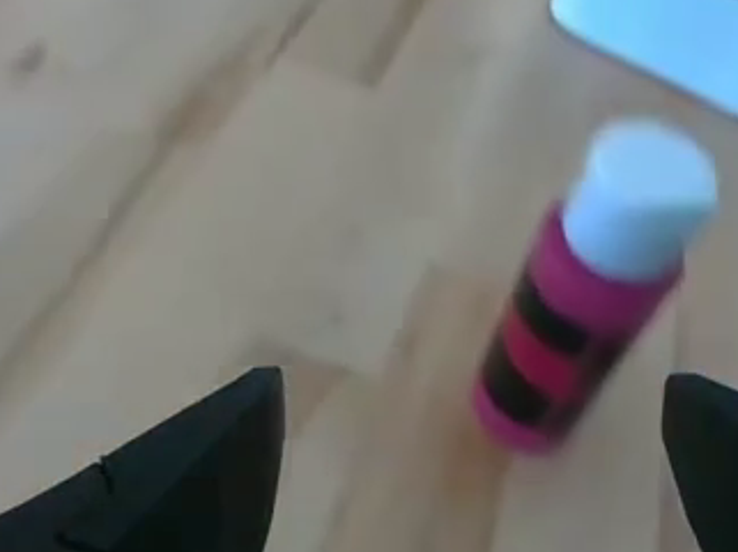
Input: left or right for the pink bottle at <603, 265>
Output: right
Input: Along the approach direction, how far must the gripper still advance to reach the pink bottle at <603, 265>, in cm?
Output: 5.4
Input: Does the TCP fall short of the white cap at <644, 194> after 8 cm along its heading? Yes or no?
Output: no
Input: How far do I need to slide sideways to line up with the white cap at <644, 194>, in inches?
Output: right: 1.4
